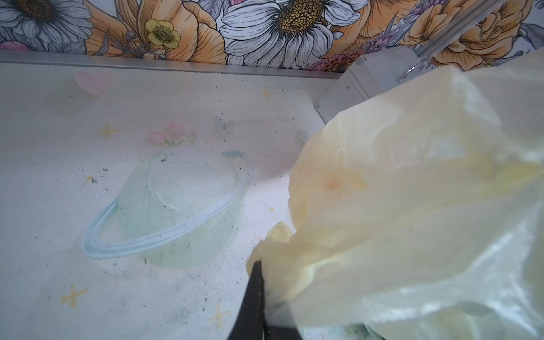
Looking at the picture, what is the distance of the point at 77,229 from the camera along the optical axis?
260 millimetres

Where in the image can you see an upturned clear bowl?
(182,200)

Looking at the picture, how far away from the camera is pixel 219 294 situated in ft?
0.97

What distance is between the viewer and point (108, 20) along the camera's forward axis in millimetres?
324

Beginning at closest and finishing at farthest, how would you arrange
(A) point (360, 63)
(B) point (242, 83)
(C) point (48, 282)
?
(C) point (48, 282), (A) point (360, 63), (B) point (242, 83)

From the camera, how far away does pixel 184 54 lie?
0.42 m

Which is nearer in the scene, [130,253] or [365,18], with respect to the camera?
[130,253]

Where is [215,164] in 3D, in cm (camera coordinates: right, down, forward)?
(-9.5, 0.0, 36.6)

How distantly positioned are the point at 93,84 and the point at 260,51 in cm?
35.0

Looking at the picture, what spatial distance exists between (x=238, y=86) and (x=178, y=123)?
16.8 cm

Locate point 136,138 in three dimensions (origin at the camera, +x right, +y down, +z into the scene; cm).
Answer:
(-22.1, -4.1, 32.8)

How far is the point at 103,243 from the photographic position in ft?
0.87

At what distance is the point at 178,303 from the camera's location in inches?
10.79

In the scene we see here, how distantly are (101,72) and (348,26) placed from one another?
1.841 ft

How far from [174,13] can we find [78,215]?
0.34 m

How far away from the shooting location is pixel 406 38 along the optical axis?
61.5 cm

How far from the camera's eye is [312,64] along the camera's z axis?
583 mm
